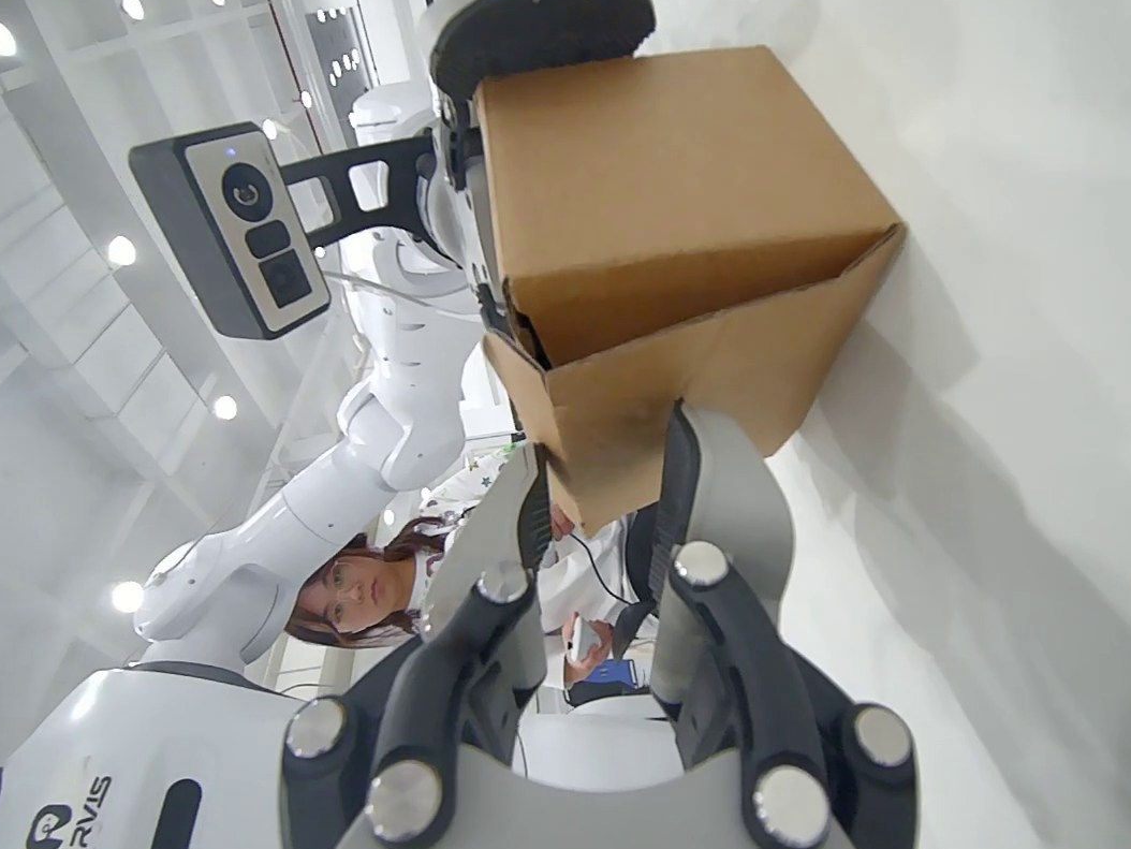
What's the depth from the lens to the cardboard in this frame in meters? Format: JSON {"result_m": 0.103}
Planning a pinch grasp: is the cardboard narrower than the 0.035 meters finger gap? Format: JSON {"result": false}
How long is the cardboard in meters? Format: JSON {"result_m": 0.117}
